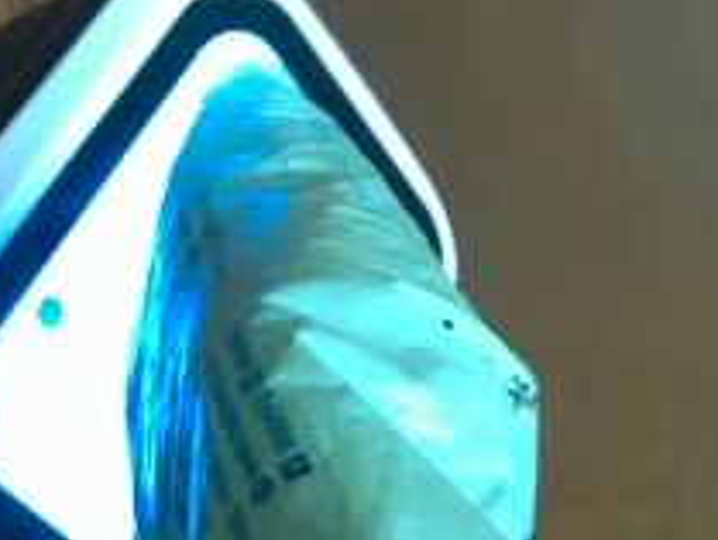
1. Check which of the spot at (334, 514) and the spot at (609, 232) is farther from the camera.
the spot at (609, 232)
2. Report the depth value at the spot at (376, 531).
~6.9 centimeters
3. Quick one: depth of the spot at (359, 472)?
~7.3 centimeters
4. Can you tell how far the spot at (304, 25) is from the camera?
~17.2 centimeters
